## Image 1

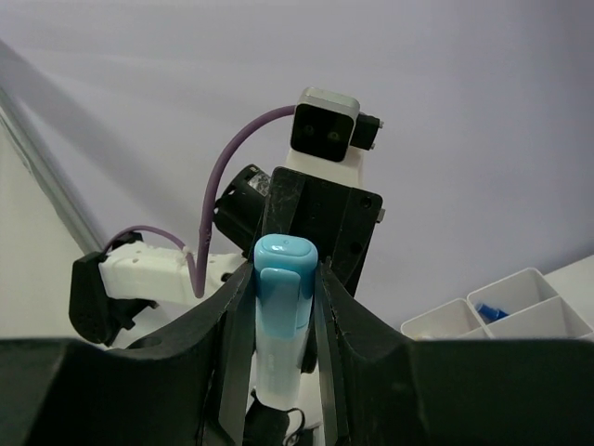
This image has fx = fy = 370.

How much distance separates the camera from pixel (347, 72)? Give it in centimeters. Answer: Its depth is about 63.2cm.
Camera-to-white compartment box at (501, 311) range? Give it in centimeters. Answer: Around 48.6cm.
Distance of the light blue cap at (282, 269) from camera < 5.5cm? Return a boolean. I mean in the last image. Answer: False
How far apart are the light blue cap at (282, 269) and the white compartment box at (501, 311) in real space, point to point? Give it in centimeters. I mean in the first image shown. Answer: It comes to 46.1cm.
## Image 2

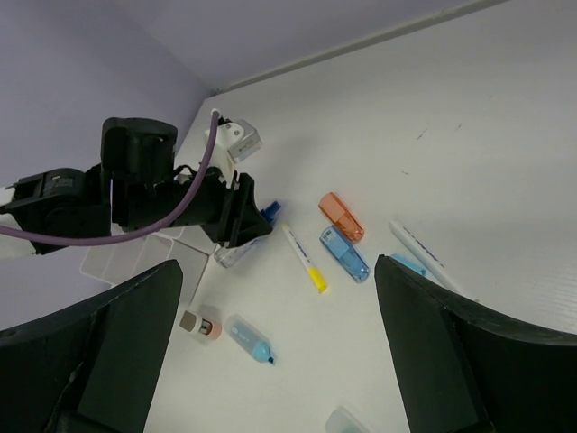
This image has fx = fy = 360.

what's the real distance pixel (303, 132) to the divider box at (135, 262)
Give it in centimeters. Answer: Just about 35.4cm.
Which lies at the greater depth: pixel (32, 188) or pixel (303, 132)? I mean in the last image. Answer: Pixel (303, 132) sits farther back.
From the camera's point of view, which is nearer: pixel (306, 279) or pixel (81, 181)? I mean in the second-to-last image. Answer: I'd say pixel (306, 279).
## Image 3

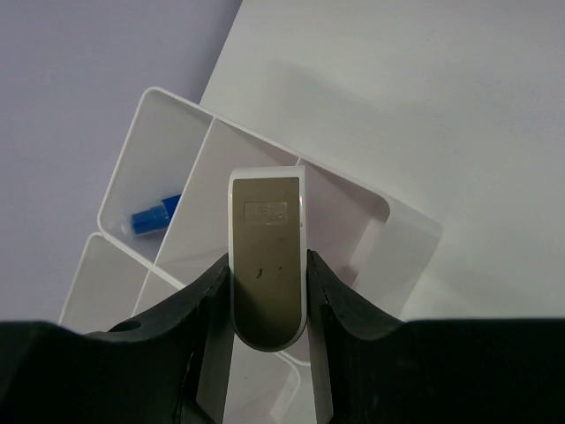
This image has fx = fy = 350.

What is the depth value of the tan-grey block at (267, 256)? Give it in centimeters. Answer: Roughly 12.0cm from the viewpoint.
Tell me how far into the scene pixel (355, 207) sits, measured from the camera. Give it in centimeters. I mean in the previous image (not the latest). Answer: Its depth is about 43.9cm.
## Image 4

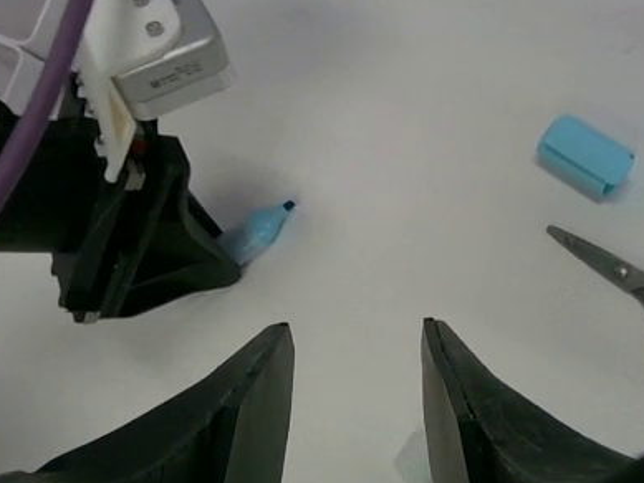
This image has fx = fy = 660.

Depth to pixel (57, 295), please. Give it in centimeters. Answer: Roughly 46.9cm.
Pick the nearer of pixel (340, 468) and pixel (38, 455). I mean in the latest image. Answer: Pixel (340, 468) is in front.
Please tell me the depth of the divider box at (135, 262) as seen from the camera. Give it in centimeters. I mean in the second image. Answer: About 59.7cm from the camera.
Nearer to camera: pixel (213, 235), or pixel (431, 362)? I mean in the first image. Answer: Should be pixel (431, 362).
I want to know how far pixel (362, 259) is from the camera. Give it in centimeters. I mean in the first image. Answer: I'd estimate 24.8cm.
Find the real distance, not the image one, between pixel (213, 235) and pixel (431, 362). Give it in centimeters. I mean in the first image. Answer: Around 72.9cm.
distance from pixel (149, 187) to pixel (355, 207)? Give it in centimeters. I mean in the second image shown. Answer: It's about 23.8cm.
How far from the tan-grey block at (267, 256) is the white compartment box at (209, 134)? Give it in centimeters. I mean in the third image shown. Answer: Close to 9.8cm.
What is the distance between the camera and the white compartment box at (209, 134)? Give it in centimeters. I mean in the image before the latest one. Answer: Estimated at 19.1cm.
